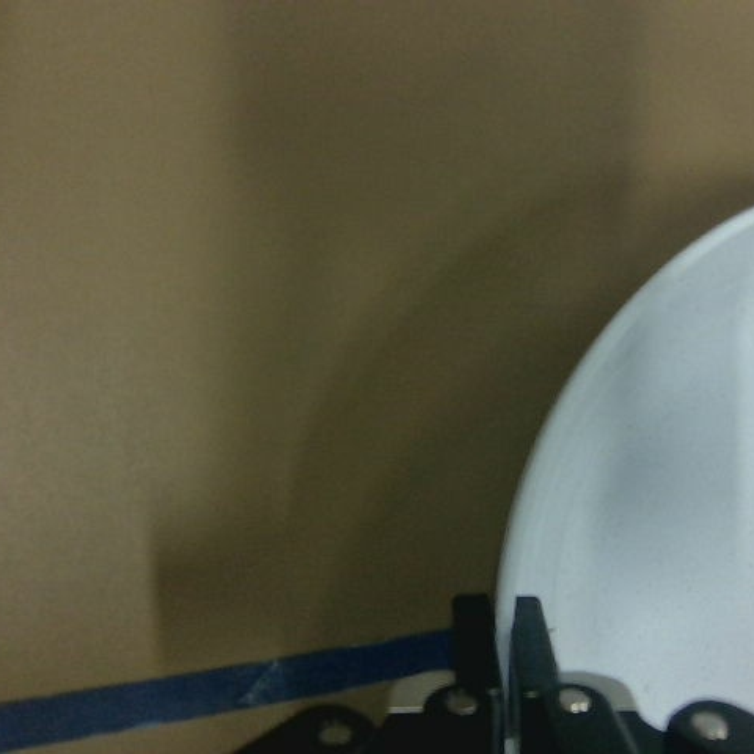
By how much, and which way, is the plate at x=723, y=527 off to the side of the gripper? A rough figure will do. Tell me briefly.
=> That's 6 centimetres to the right.
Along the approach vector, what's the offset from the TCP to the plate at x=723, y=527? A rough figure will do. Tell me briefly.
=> 4 centimetres or so.
